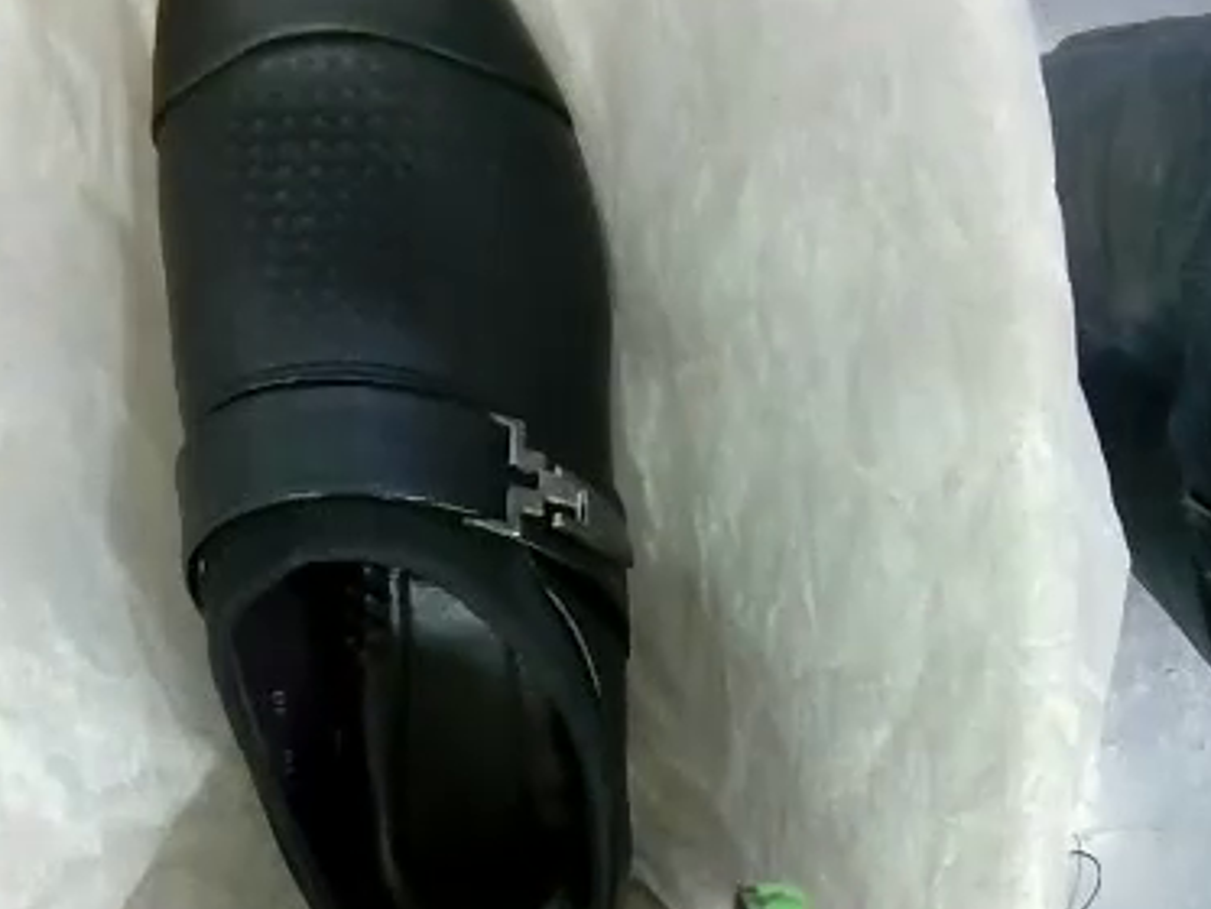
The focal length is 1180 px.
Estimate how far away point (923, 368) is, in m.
0.169
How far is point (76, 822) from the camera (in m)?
0.215
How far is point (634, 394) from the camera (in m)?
0.263
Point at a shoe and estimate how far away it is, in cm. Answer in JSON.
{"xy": [381, 219], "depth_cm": 21.0}
